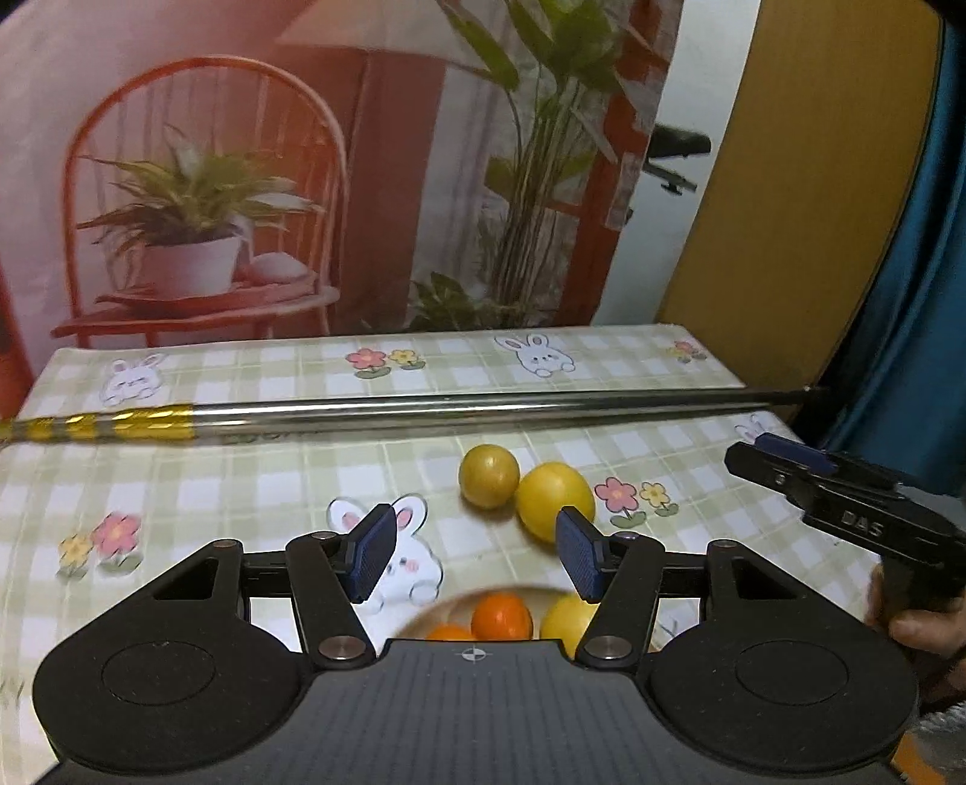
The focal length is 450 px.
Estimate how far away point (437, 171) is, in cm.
56.2
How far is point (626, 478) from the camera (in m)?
0.391
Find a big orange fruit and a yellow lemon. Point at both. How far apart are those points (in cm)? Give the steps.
Big orange fruit: at (501, 617), depth ≈ 23.5 cm
Yellow lemon: at (488, 470), depth ≈ 32.2 cm
Offset in the image plane ≈ 7.3 cm
Depth offset = 32.2 - 23.5 = 8.7 cm
Total distance = √(offset in the image plane² + depth offset²) = √(7.3² + 8.7²) = 11.4 cm
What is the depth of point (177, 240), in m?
0.467
